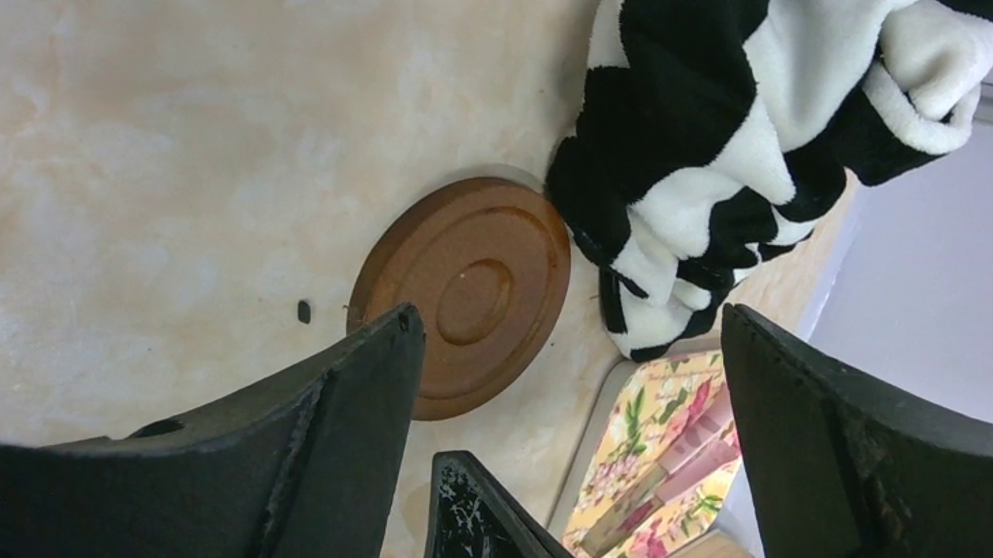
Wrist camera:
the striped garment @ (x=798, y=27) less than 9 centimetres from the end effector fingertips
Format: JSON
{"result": false}
